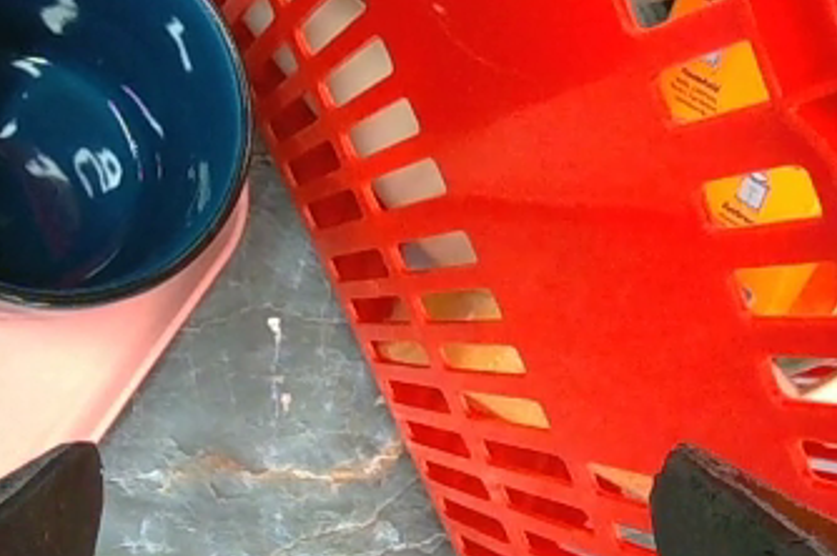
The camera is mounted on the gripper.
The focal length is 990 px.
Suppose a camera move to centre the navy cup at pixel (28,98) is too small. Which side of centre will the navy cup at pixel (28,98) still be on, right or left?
left
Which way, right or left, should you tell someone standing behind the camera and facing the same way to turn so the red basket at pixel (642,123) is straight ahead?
right
